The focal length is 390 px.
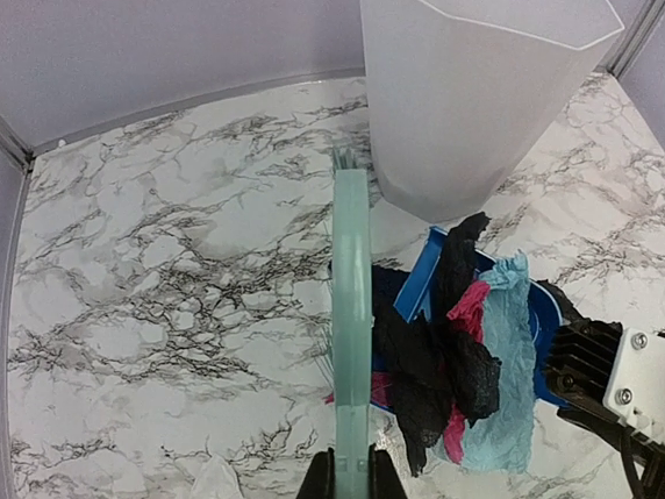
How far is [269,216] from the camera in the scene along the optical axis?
0.474 meters

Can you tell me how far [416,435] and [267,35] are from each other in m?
0.541

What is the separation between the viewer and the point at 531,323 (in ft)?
0.809

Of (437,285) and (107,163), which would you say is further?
(107,163)

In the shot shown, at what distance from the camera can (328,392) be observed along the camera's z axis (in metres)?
0.385

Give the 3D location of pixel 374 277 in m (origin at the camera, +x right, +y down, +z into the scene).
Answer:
(0.047, 0.031, 0.433)

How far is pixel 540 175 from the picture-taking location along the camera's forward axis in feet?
1.623

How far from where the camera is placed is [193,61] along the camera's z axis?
1.717 feet

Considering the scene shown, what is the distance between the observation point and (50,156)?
1.775 feet

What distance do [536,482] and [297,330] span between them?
315mm

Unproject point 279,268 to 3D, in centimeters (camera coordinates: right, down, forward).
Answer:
(-6.0, 2.1, 44.5)

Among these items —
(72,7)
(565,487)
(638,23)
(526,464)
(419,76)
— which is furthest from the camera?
(638,23)

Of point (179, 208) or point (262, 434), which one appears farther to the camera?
point (179, 208)

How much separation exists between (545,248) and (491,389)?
12.89 inches

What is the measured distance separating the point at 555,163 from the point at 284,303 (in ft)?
1.408

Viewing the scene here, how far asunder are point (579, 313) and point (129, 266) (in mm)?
555

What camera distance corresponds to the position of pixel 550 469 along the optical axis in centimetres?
33.6

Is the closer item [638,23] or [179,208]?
[179,208]

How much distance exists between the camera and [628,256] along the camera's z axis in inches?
17.26

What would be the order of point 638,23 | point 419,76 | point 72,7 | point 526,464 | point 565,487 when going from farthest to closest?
point 638,23 > point 72,7 > point 565,487 > point 419,76 > point 526,464

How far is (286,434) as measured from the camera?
0.368 meters

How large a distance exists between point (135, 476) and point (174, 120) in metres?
0.492

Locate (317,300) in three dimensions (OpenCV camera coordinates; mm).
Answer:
(-16, 56, 428)
